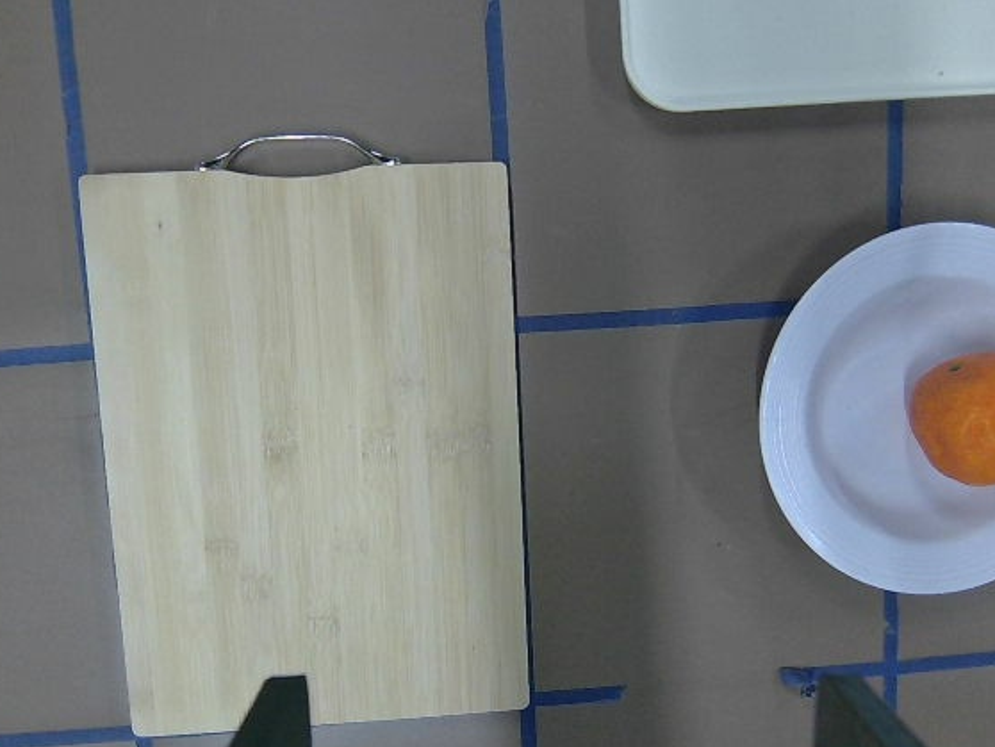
Tell me the horizontal and vertical moves to align the end effector with the plate near (928, 293).
(a) left: 248mm, up: 82mm
(b) right: 248mm, up: 82mm
(c) left: 248mm, down: 82mm
(d) right: 248mm, down: 82mm
-> (b)
